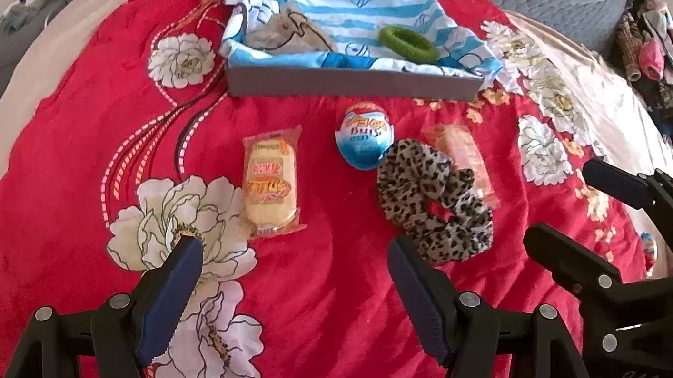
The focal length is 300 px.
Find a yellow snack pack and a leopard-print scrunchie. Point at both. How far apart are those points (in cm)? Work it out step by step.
Yellow snack pack: pixel (269, 181), depth ≈ 22.1 cm
Leopard-print scrunchie: pixel (438, 200), depth ≈ 19.6 cm
Offset in the image plane ≈ 12.4 cm
Depth offset = 22.1 - 19.6 = 2.5 cm
Total distance = √(offset in the image plane² + depth offset²) = √(12.4² + 2.5²) = 12.6 cm
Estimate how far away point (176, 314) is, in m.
0.082
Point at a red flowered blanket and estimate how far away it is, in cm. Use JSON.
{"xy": [326, 312], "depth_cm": 18.6}
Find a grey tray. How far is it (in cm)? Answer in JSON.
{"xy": [350, 83], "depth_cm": 29.8}
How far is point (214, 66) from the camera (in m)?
0.330
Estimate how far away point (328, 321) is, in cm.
18.2
